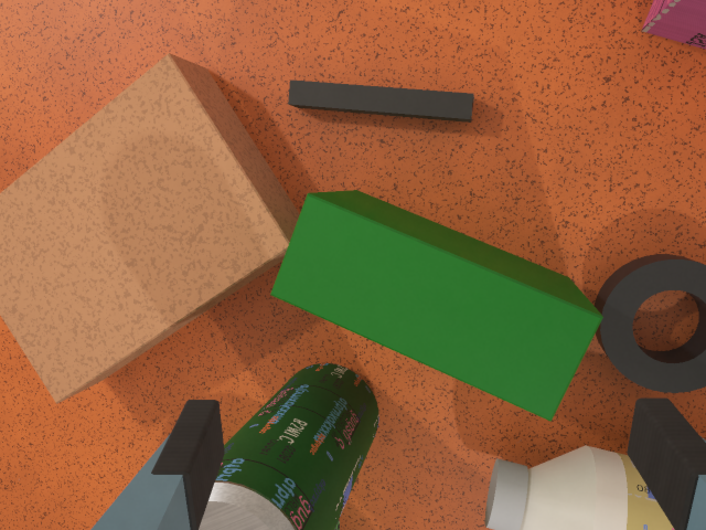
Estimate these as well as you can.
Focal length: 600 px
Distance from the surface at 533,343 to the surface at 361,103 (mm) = 137
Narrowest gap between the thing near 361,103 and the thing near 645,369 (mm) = 95
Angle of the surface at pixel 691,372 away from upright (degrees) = 90
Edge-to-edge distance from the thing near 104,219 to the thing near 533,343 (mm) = 11
